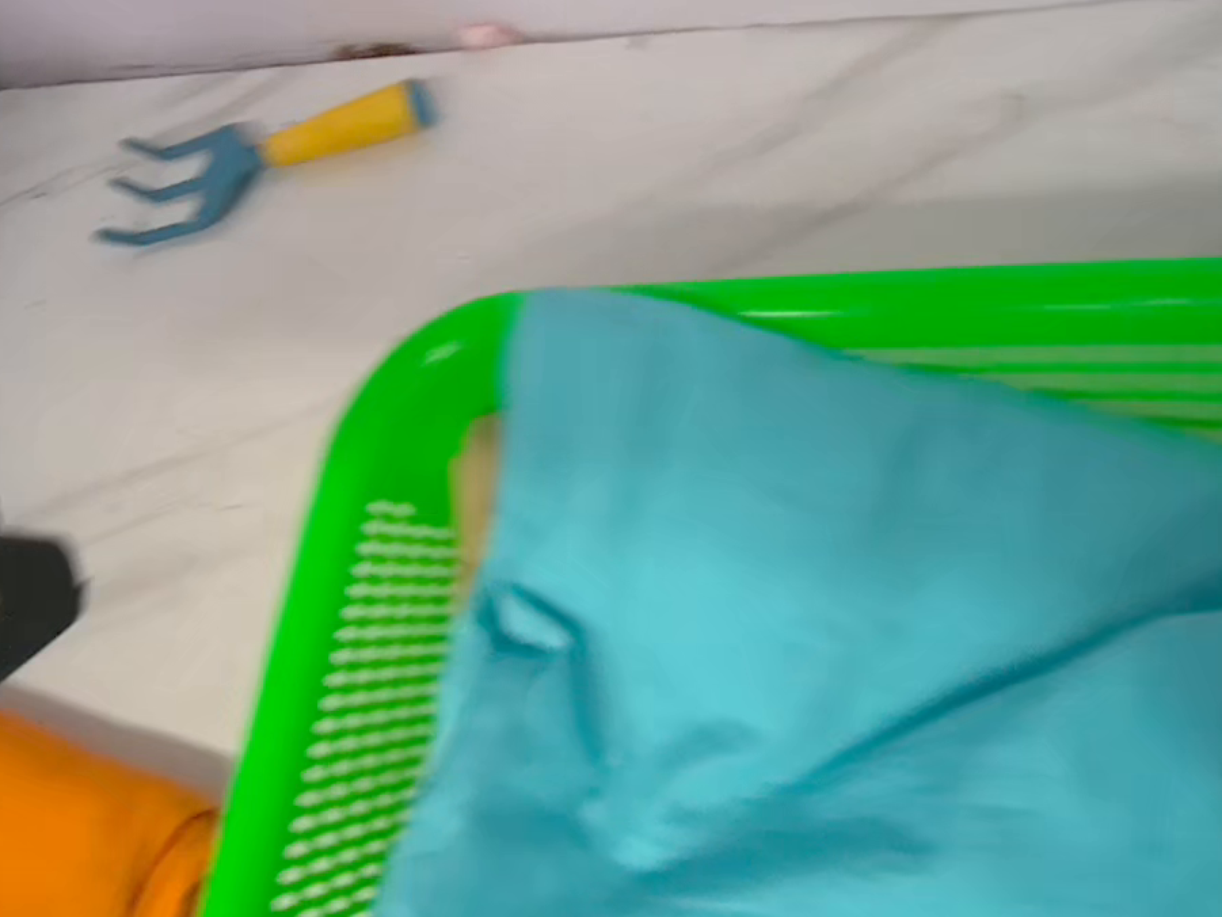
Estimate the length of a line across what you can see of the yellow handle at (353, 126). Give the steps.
Real span ≈ 10.5 cm
Edges: (264, 158), (430, 99)
Apparent span = √((430 - 264)² + (158 - 99)²) = 176 px
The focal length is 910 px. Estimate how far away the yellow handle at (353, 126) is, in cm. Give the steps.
Depth = focal length × real span / apparent span = 910 × 10.5 / 176 = 54.3 cm
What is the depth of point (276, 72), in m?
0.571
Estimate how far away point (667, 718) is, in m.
0.269
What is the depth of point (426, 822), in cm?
27.2
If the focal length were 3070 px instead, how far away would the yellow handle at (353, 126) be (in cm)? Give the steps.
Depth = focal length × real span / apparent span = 3070 × 10.5 / 176 = 183.2 cm
